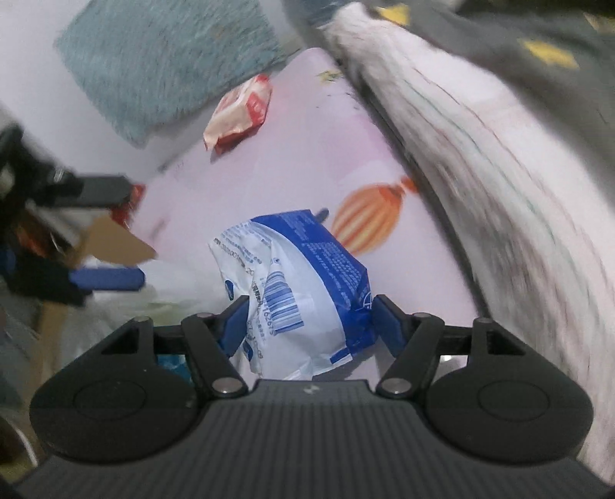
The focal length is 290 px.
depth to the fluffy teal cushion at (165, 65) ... 133 centimeters
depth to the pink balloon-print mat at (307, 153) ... 33 centimeters
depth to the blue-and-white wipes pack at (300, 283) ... 13 centimeters
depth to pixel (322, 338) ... 12 centimeters
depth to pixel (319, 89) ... 41 centimeters
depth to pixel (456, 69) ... 19 centimeters
